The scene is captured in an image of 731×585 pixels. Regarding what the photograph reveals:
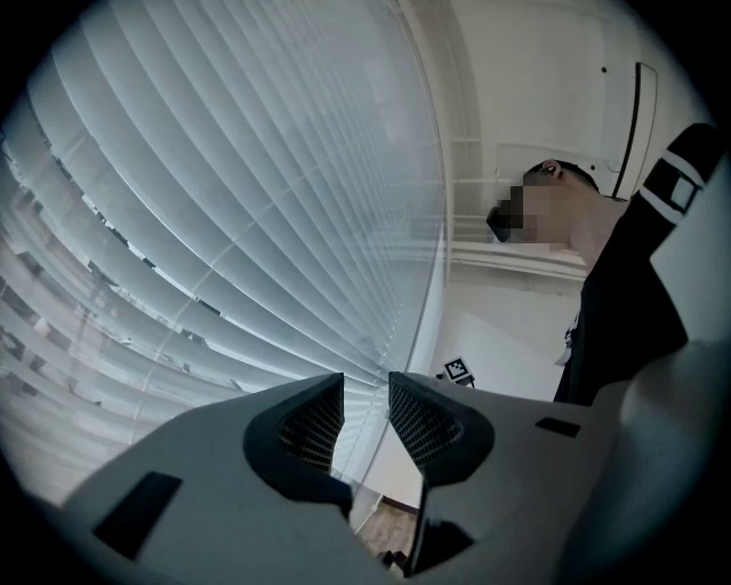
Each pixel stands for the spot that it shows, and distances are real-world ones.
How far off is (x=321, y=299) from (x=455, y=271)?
2.257 m

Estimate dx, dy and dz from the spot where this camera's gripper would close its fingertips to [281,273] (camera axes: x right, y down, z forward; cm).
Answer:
(-9.7, -7.1, 6.0)

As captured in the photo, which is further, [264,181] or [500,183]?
[500,183]

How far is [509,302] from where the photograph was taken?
156.3 centimetres

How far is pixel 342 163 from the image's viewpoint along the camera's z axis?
8.26 inches

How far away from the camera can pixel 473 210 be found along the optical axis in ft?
5.870

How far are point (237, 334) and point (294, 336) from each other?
0.230ft

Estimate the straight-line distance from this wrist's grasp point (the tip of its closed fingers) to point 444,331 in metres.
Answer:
1.813

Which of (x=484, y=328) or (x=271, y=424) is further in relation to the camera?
(x=484, y=328)

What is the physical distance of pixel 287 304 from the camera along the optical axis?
0.182 meters

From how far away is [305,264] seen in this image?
195mm

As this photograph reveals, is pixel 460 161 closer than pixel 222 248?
No

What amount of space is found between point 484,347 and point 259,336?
6.151 feet

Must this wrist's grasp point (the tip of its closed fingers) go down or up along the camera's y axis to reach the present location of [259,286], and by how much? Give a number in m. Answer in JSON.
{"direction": "up", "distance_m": 0.057}

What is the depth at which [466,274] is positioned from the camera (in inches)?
79.50

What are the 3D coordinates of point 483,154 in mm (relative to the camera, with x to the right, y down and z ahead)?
(1170, -1354, 1251)

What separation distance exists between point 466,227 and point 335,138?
88.42 inches

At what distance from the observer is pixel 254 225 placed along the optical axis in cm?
13.5

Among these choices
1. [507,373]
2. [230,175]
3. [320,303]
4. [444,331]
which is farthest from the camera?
[444,331]

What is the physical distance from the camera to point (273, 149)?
127 millimetres

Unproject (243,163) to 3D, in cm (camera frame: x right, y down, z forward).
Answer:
(-10.5, -10.9, 11.0)

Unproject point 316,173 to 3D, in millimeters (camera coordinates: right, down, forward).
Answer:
(-59, -141, 179)

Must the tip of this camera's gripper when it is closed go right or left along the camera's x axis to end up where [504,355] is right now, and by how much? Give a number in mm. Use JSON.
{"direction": "right", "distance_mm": 1293}

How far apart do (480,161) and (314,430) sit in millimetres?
2214

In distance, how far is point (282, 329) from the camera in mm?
181

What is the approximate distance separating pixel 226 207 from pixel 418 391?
18.5 centimetres

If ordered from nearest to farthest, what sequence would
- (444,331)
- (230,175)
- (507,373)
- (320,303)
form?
(230,175), (320,303), (507,373), (444,331)
